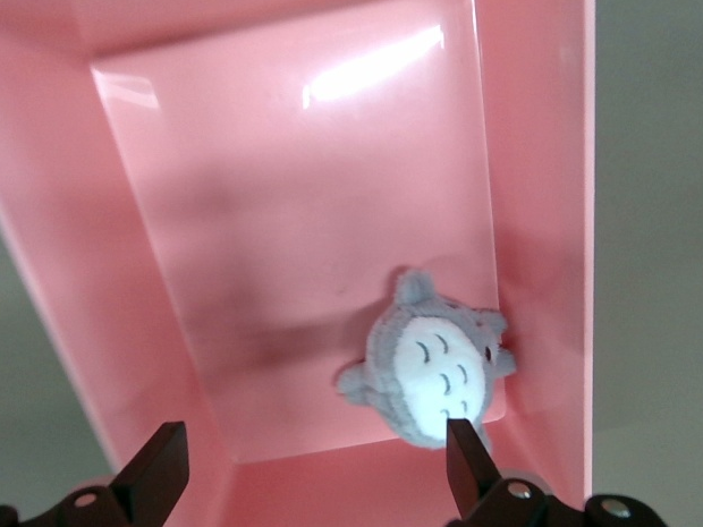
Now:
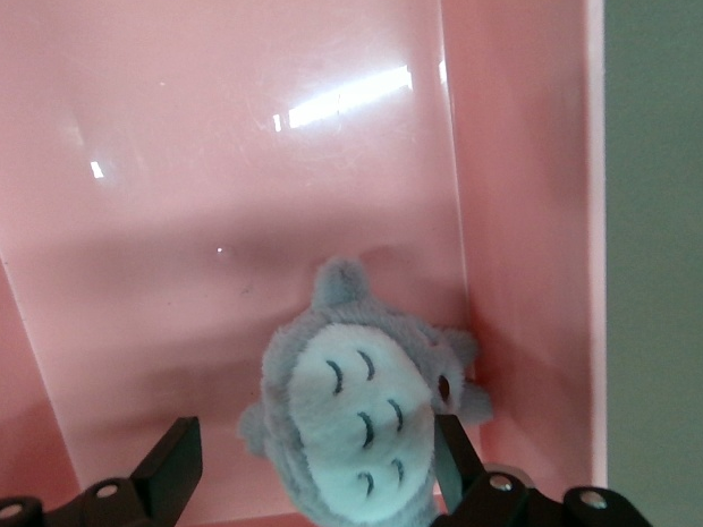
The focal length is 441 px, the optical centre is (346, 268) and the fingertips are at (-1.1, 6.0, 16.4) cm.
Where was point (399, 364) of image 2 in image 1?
[462, 342]
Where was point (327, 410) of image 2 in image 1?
[422, 373]
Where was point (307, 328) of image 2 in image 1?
[401, 320]
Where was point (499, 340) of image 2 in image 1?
[522, 319]
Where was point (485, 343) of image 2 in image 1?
[510, 320]
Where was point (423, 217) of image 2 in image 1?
[467, 235]
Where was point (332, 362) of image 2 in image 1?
[421, 343]
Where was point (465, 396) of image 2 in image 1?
[499, 357]
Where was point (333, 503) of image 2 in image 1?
[425, 429]
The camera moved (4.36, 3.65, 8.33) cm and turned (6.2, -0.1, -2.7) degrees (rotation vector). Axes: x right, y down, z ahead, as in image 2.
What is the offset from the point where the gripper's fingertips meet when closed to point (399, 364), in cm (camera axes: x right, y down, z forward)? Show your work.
Match in image 1: (462, 342)
Lens distortion: small
With the camera's turn undone = (462, 342) rotated by (-6.2, 0.1, 2.7) degrees = (461, 398)
Disparity in x = 461 - 399 = 62 px
Pixels from centre = 461 - 346 = 115 px
Depth = (focal length × move right - pixels from centre × move ahead) / disparity = (441 × 4.36 - 115 × 8.33) / 62 = (1922.76 - 957.95) / 62 = 964.81 / 62 = 15.6 cm
Right of the camera = (x - centre x) × depth / focal length = (399 - 346) × 15.6 / 441 = 1.9 cm
Down from the camera = (y - centre y) × depth / focal length = (364 - 268) × 15.6 / 441 = 3.4 cm
Offset = (right, down, depth) - fingertips = (1.9, 3.4, 15.6) - (-1.1, 6.0, 16.4) = (3.0, -2.6, -0.8) cm
If I closed now, would that point be between the fingertips? no
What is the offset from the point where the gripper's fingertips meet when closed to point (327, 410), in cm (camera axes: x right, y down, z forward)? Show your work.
Match in image 1: (422, 373)
Lens distortion: small
With the camera's turn undone = (422, 373) rotated by (-6.2, 0.1, 2.7) degrees = (419, 429)
Disparity in x = 419 - 327 = 92 px
Pixels from centre = 419 - 346 = 73 px
Depth = (focal length × move right - pixels from centre × move ahead) / disparity = (441 × 4.36 - 73 × 8.33) / 92 = (1922.76 - 608.09) / 92 = 1314.67 / 92 = 14.3 cm
Right of the camera = (x - centre x) × depth / focal length = (327 - 346) × 14.3 / 441 = -0.6 cm
Down from the camera = (y - centre y) × depth / focal length = (410 - 268) × 14.3 / 441 = 4.6 cm
Offset = (right, down, depth) - fingertips = (-0.6, 4.6, 14.3) - (-1.1, 6.0, 16.4) = (0.5, -1.4, -2.1) cm
If I closed now, would that point be between the fingertips? maybe
